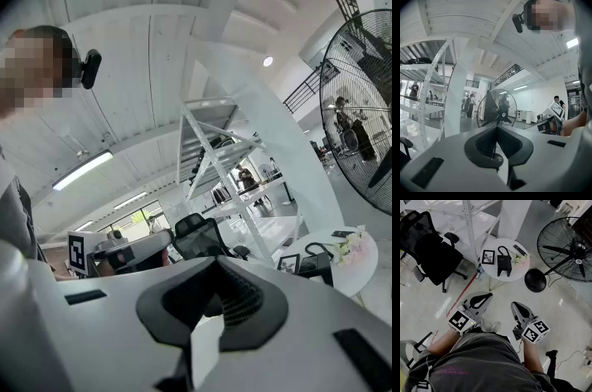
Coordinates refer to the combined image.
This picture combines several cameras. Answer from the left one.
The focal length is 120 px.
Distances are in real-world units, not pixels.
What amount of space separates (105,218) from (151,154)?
3323 mm

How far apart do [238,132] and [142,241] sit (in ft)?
16.360

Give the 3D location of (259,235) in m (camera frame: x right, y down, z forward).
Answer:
(0.403, 0.261, 0.714)

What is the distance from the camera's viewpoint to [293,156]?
66.1cm

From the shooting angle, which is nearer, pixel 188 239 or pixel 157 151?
pixel 188 239

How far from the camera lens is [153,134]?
223.4 cm

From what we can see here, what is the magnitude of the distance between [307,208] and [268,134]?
64.2 cm

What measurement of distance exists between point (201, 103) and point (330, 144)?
977 millimetres

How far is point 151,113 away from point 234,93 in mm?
1575

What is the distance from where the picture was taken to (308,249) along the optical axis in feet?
1.503

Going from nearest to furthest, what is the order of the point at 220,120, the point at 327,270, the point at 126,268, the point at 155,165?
1. the point at 126,268
2. the point at 327,270
3. the point at 220,120
4. the point at 155,165

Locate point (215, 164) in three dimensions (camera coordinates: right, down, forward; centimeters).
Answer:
(12.4, -20.2, 77.7)

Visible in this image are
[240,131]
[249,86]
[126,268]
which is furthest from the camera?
[240,131]

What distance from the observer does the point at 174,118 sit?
2.237 m

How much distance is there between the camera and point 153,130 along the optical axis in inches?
88.31

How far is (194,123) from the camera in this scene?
2.652ft

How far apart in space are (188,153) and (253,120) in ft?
3.062

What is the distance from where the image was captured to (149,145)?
2636mm

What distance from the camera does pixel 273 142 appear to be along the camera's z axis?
0.758 meters

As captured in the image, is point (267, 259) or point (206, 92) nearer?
point (267, 259)

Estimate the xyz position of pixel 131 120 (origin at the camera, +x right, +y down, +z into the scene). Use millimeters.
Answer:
(-1084, -1198, 1798)

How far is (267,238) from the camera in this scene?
0.966 meters

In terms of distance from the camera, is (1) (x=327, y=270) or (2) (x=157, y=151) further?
(2) (x=157, y=151)
